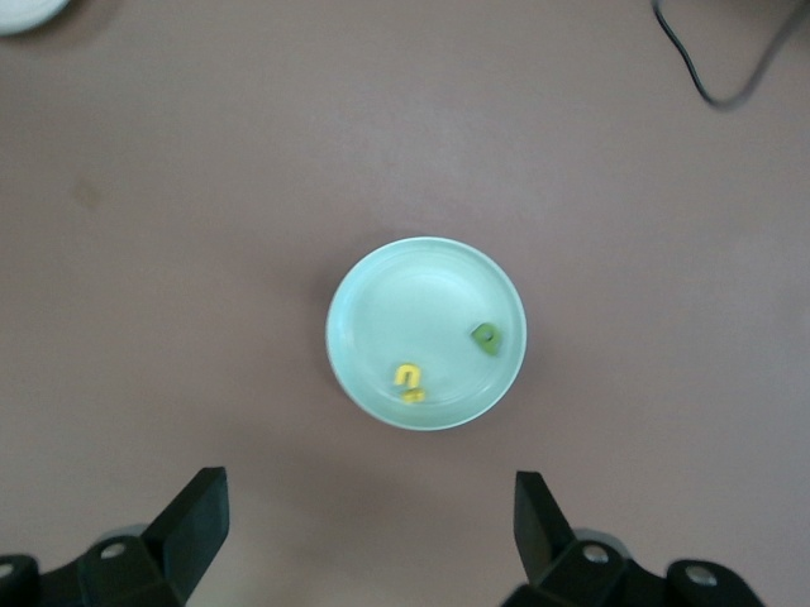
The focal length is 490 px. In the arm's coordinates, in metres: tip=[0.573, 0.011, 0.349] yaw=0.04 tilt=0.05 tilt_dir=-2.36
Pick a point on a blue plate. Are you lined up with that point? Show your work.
Blue plate: pixel (411, 304)
Where the gripper would land: (406, 313)
Offset right in the picture ~ 0.005 m
Offset up in the picture ~ 0.010 m
Picture right, in the arm's axes = (cos(yaw), sin(yaw)) = (cos(0.04), sin(0.04)) = (0.999, 0.040)
Picture up, in the arm's axes = (-sin(yaw), cos(yaw)) = (-0.040, 0.999)
Move = offset right * picture right + offset up * picture up = 0.005 * (0.999, 0.040) + 0.010 * (-0.040, 0.999) = (0.005, 0.010) m
New position = tip + move = (0.573, 0.011) + (0.005, 0.010) = (0.578, 0.021) m
Length of the move = sqrt(0.005**2 + 0.010**2) = 0.011 m
Lined up (within 0.02 m)? 0.011 < 0.02, so yes
